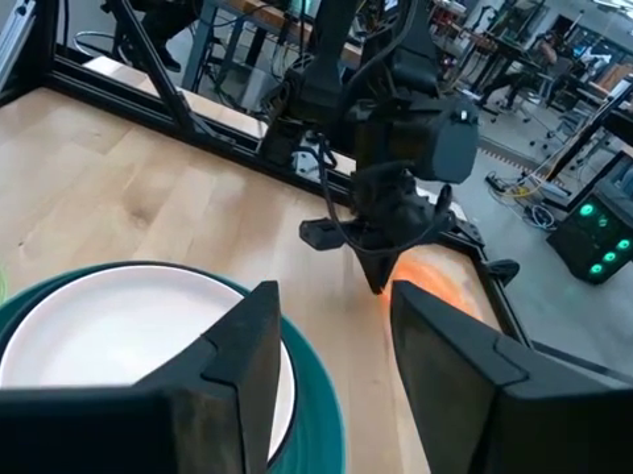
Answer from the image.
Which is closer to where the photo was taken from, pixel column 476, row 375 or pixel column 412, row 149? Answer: Pixel column 476, row 375
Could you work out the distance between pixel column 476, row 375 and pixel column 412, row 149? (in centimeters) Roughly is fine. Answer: 35cm
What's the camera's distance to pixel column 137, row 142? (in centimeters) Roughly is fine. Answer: 58cm
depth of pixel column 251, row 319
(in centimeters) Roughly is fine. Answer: 8cm
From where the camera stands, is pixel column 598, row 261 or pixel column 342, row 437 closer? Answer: Pixel column 342, row 437
